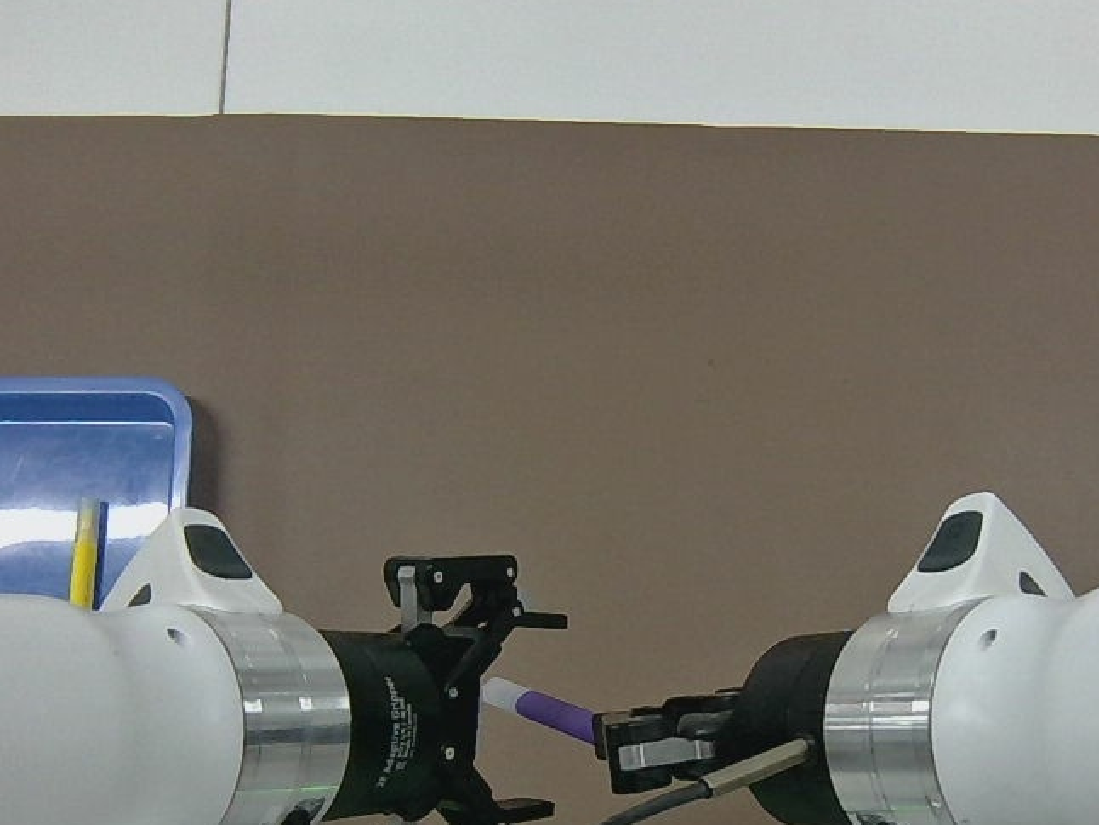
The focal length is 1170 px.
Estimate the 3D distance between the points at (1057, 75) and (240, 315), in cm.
67.7
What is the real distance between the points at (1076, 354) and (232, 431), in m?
0.658
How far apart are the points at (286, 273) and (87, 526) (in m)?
0.245
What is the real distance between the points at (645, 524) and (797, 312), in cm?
20.9
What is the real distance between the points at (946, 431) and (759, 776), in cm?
53.2
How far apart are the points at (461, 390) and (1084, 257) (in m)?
0.503
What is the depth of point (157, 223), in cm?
92.0
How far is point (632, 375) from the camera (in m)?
0.902
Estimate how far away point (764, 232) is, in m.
0.927
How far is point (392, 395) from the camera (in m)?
0.898
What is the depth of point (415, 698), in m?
0.464
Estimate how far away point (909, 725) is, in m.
0.361
